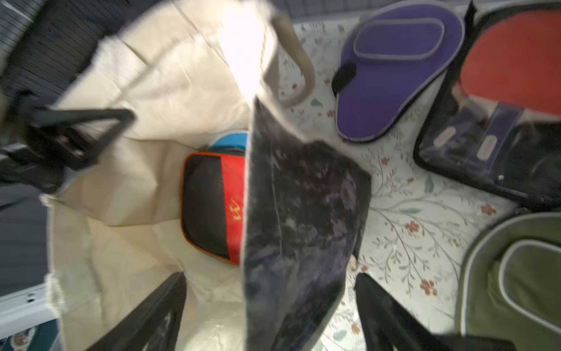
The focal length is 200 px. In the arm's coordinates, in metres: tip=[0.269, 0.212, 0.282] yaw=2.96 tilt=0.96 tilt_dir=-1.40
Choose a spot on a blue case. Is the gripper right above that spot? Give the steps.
Blue case: pixel (231, 141)
Where the gripper would land: (345, 271)
Error right in the image ≈ -0.133 m
Error up in the image ≈ 0.177 m
Image right, in the arm's axes = (cos(yaw), sin(yaw)) = (cos(2.96), sin(2.96)) = (-0.984, 0.181)
Image up, in the arm's axes = (-sin(yaw), cos(yaw)) = (-0.181, -0.984)
Move = error right * image right + error up * image up = -0.133 * (-0.984, 0.181) + 0.177 * (-0.181, -0.984) = (0.099, -0.198) m
Goal = tip + move = (0.269, 0.212) + (0.099, -0.198) = (0.368, 0.014) m
Distance to move = sqrt(0.099^2 + (-0.198)^2) = 0.221 m
Lined up (within 0.02 m)? 0.221 >= 0.02, so no
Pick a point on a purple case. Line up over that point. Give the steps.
Purple case: pixel (395, 70)
Where the gripper would land: (345, 271)
Error right in the image ≈ 0.133 m
Error up in the image ≈ 0.313 m
Image right, in the arm's axes = (cos(yaw), sin(yaw)) = (cos(2.96), sin(2.96)) = (-0.984, 0.181)
Image up, in the arm's axes = (-sin(yaw), cos(yaw)) = (-0.181, -0.984)
Move = error right * image right + error up * image up = 0.133 * (-0.984, 0.181) + 0.313 * (-0.181, -0.984) = (-0.188, -0.284) m
Goal = tip + move = (0.269, 0.212) + (-0.188, -0.284) = (0.081, -0.072) m
Distance to move = sqrt((-0.188)^2 + (-0.284)^2) = 0.341 m
Lined up already (within 0.02 m)? 0.341 >= 0.02, so no
